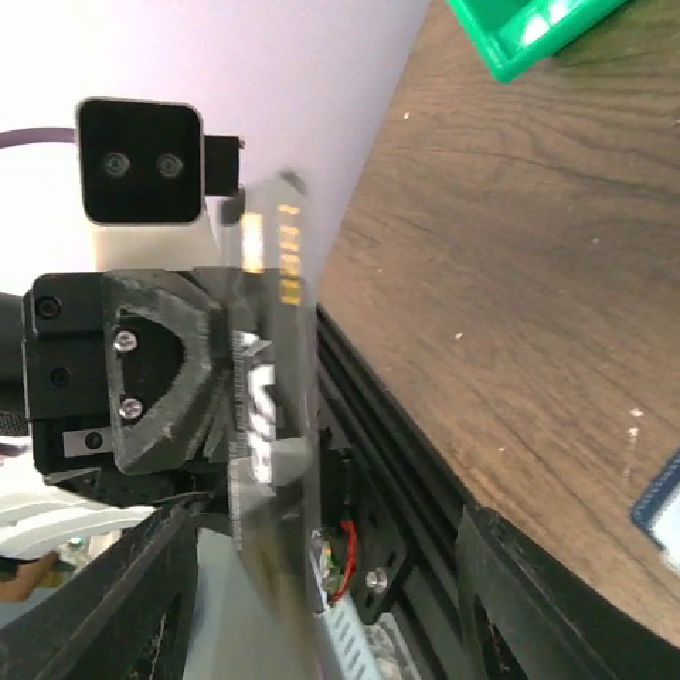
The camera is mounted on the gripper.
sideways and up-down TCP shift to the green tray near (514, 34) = right 10.9 cm, up 9.8 cm
